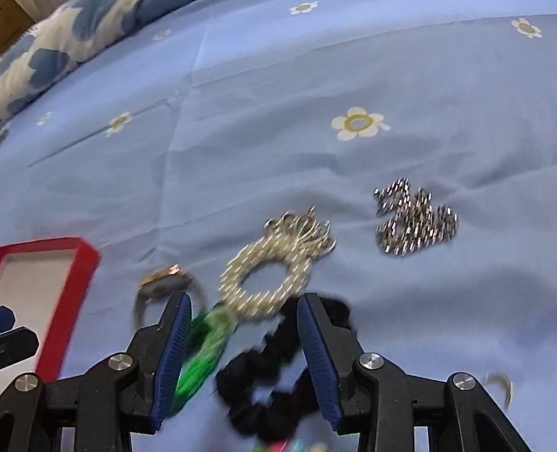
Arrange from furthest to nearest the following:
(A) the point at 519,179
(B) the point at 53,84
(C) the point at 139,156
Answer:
(B) the point at 53,84 > (C) the point at 139,156 > (A) the point at 519,179

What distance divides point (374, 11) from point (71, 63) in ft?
2.535

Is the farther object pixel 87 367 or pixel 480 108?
pixel 480 108

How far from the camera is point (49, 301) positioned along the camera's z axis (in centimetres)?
26.0

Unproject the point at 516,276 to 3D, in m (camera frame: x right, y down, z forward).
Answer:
(0.141, 0.030, 0.152)

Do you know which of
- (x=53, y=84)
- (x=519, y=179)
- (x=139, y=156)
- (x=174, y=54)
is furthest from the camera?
(x=53, y=84)

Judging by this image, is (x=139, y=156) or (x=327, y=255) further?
(x=139, y=156)

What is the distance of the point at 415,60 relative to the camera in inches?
11.57

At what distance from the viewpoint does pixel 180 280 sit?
226 mm

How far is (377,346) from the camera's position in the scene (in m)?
0.168

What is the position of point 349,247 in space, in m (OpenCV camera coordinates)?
(0.047, 0.014, 0.211)

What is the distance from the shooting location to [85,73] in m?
0.636

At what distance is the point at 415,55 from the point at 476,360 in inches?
11.88

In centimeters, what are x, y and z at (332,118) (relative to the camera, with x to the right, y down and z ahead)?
(5.0, -9.7, 28.1)

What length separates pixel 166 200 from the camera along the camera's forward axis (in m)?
0.286

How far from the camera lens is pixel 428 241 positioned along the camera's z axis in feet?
0.642

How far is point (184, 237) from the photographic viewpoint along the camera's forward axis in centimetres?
25.6

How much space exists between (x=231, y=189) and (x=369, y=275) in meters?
0.135

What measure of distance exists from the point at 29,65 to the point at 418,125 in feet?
3.192

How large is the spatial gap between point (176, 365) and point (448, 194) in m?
0.203

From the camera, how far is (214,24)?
509 millimetres

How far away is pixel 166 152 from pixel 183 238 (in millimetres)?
121
